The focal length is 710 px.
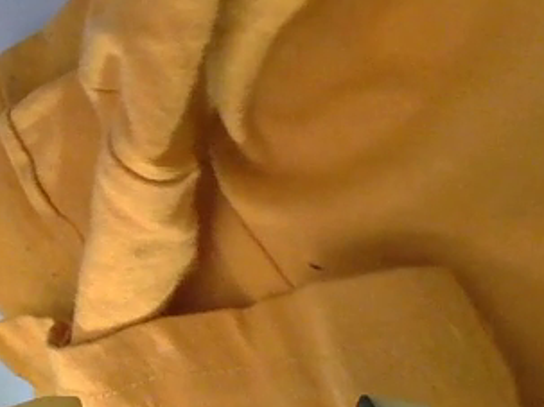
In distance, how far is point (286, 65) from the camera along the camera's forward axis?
0.140m

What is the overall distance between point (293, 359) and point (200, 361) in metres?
0.029

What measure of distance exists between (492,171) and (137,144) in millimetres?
62

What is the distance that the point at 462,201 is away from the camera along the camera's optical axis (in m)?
0.128

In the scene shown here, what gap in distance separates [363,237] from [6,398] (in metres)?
0.188

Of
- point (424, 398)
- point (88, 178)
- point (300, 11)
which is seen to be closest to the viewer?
point (424, 398)

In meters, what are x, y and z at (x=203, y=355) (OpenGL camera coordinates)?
(-0.016, -0.034, -0.160)

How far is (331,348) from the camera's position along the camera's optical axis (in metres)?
0.124

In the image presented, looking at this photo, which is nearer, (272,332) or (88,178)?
(272,332)

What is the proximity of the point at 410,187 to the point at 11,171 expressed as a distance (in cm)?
12.2

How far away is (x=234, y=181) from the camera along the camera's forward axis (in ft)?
0.484

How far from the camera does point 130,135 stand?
12.3cm

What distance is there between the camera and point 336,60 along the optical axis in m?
0.138

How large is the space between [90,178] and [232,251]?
0.049 m

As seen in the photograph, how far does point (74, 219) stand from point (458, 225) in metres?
0.105

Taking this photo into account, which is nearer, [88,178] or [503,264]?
[503,264]

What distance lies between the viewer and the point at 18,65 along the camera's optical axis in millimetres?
210

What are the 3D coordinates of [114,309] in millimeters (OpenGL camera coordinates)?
(-35, -24, -155)

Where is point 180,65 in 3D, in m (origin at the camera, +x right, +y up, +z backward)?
(-0.015, 0.023, -0.116)

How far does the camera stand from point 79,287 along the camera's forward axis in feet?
0.504

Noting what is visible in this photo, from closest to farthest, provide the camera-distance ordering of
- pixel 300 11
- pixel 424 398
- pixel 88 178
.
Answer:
pixel 424 398, pixel 300 11, pixel 88 178

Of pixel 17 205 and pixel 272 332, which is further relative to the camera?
pixel 17 205

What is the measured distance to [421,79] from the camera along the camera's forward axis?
0.130 m
